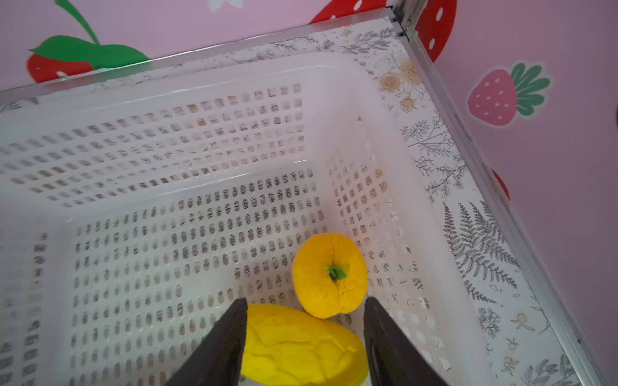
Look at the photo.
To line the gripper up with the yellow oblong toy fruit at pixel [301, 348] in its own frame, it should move 0.1 cm to the left and 8.0 cm down.
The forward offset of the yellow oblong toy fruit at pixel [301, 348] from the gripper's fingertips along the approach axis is 2.9 cm.
